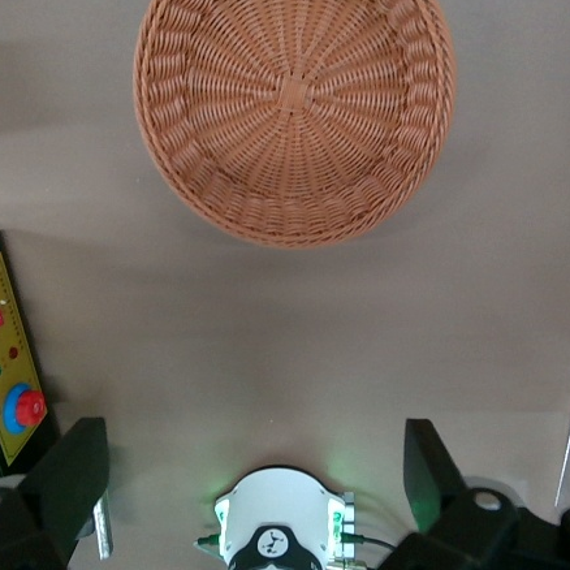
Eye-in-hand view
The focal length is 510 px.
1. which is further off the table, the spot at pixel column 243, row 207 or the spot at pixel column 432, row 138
The spot at pixel column 432, row 138.
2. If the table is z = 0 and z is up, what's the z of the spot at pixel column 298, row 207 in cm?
~2.3 centimeters.
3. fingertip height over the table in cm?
~41.0 centimeters.
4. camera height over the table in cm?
~53.8 centimeters.
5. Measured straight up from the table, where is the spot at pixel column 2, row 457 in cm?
~11.7 centimeters.
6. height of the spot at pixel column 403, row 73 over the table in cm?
~1.7 centimeters.
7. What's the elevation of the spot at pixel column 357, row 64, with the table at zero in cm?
~1.5 centimeters.
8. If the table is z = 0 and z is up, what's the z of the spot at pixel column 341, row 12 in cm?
~1.5 centimeters.
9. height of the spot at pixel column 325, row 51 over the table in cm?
~1.5 centimeters.
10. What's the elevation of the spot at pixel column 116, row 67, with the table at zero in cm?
~0.0 centimeters.
